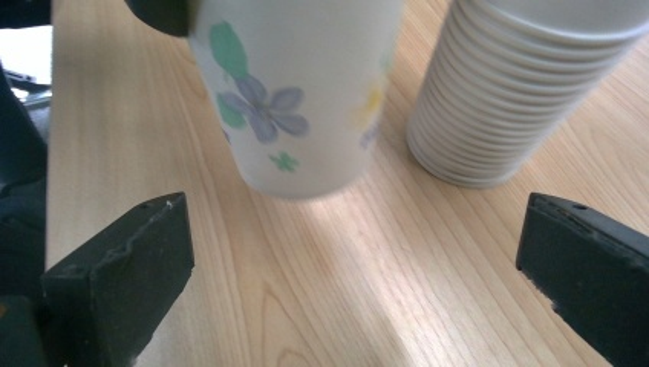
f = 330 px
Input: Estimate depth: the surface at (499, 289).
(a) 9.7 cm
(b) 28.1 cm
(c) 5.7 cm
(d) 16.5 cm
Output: (d)
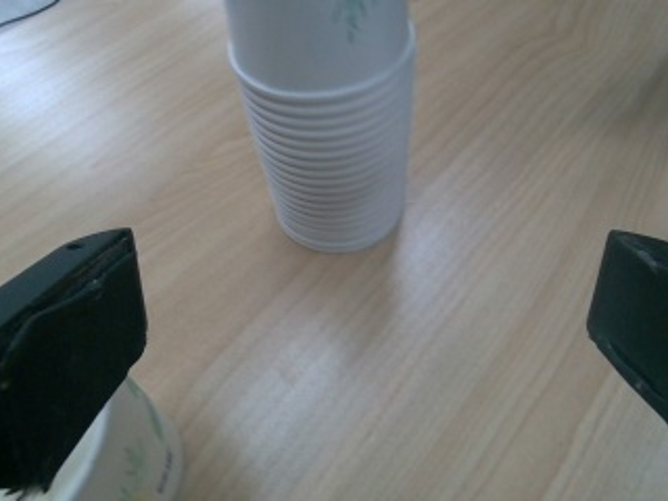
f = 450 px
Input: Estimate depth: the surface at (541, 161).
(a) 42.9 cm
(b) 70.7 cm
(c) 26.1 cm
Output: (c)
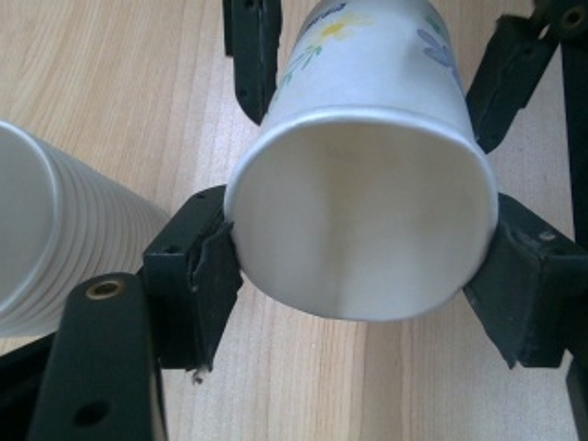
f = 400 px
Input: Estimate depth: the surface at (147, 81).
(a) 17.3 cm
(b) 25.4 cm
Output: (b)
